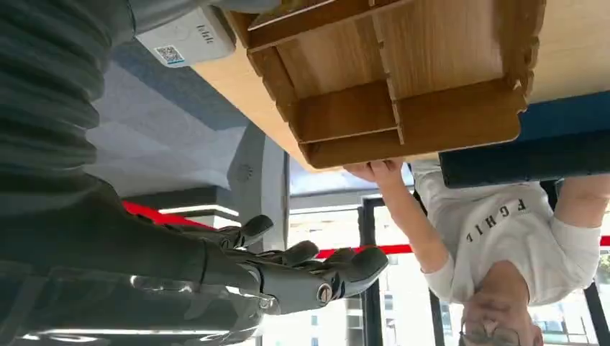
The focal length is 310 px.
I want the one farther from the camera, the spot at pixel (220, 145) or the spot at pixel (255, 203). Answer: the spot at pixel (220, 145)
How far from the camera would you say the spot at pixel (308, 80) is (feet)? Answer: 1.0 ft
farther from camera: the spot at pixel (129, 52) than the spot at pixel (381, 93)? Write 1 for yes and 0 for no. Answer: 1
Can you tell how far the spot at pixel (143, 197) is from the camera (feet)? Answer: 11.7 ft
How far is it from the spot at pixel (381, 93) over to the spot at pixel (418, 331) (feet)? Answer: 11.9 ft
